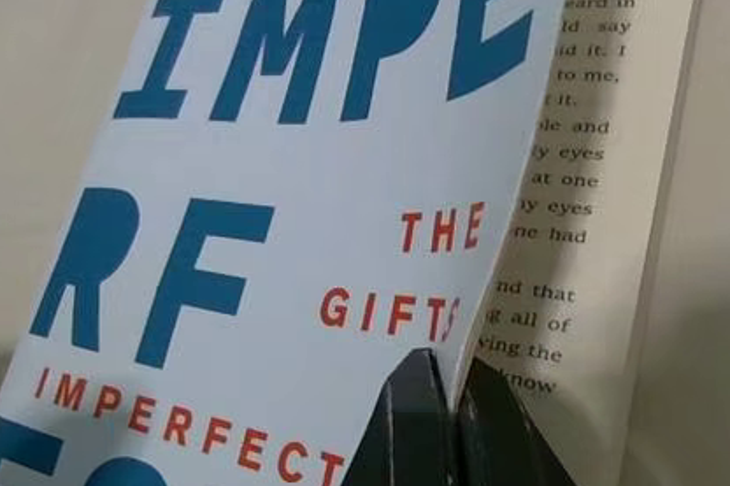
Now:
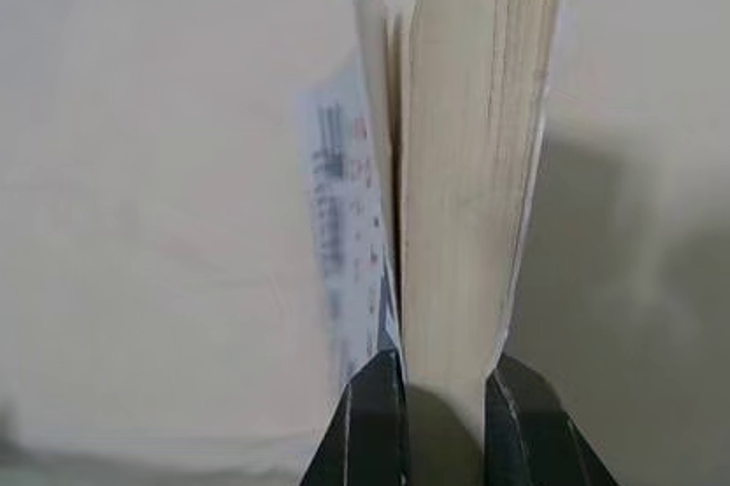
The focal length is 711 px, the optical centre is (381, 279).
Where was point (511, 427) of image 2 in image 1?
on the gripper
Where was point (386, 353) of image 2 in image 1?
on the gripper
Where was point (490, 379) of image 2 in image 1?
on the gripper
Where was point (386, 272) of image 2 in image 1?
moved
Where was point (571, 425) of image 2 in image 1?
on the gripper
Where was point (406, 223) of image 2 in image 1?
moved
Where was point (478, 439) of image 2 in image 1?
moved
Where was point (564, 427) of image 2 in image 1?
on the gripper
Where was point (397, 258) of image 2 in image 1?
moved
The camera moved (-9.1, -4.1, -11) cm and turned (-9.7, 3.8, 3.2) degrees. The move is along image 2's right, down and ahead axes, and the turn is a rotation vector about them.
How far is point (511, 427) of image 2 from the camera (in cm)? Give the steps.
Match in image 1: it moves with the camera, so can't triangulate
Estimated depth ≈ 8.4 cm
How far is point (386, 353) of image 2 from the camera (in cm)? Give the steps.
Match in image 1: it moves with the camera, so can't triangulate
Estimated depth ≈ 10.9 cm
